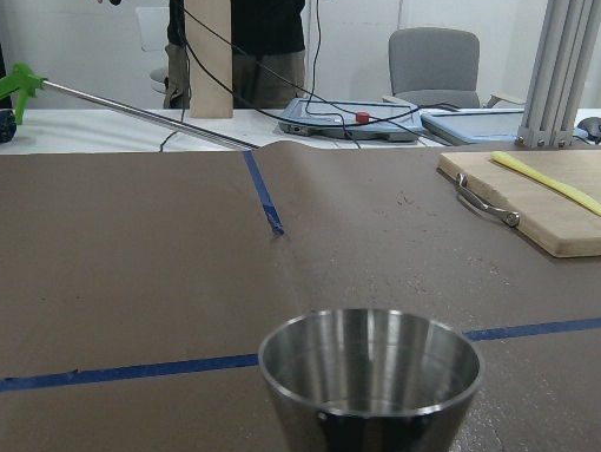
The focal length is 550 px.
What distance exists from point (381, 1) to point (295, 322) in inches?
101.01

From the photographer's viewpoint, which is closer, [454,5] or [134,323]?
[134,323]

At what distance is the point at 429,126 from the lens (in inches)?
47.17

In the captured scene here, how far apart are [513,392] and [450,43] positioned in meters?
2.217

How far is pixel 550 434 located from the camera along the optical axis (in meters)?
0.259

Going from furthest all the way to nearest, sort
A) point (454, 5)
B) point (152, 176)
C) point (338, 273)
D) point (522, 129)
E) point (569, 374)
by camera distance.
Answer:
point (454, 5) → point (522, 129) → point (152, 176) → point (338, 273) → point (569, 374)

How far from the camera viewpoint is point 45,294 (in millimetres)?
361

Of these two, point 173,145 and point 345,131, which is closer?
point 173,145

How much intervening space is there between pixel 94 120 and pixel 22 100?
5.40 inches

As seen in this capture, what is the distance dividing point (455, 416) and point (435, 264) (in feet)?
0.857

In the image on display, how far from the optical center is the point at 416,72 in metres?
2.268

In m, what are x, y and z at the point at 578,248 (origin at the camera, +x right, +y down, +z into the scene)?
(0.222, 0.018, 0.429)

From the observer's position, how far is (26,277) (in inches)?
14.93

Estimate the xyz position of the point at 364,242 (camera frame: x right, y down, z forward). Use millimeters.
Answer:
(53, 14, 449)

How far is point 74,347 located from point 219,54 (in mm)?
987

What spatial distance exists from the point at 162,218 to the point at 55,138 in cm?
67.9

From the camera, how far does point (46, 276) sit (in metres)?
0.382

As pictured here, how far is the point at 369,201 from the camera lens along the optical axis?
0.532 meters

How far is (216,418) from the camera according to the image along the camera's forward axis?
0.265 meters

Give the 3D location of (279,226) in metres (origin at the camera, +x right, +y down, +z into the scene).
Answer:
(-0.018, 0.000, 0.471)

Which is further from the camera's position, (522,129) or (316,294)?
(522,129)

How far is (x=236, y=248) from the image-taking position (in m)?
0.431

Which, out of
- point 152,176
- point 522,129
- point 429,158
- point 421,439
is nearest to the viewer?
point 421,439
